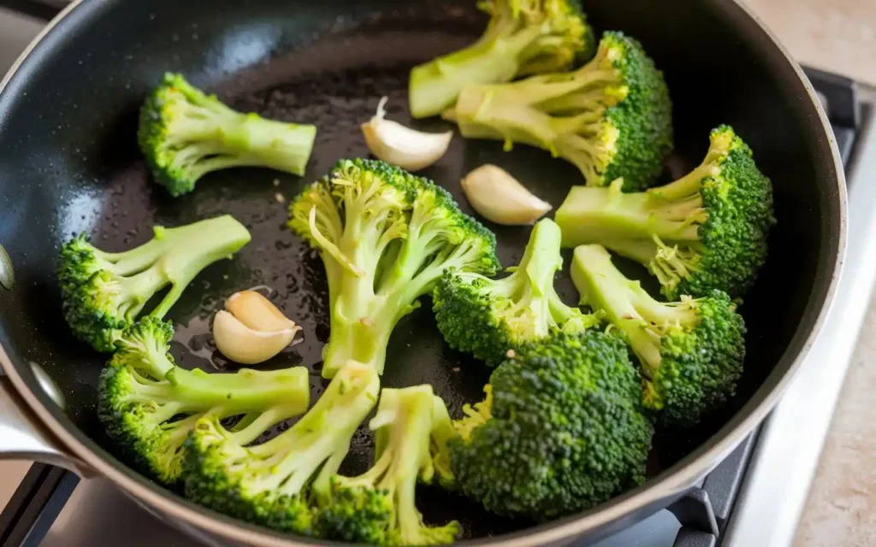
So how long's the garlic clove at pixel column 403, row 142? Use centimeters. 2.8
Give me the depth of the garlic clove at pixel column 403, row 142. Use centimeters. 41.1
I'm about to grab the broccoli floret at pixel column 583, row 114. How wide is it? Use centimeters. 4.9
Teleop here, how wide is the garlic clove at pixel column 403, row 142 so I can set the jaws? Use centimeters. 1.3
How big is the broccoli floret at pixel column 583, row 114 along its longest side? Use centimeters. 7.1
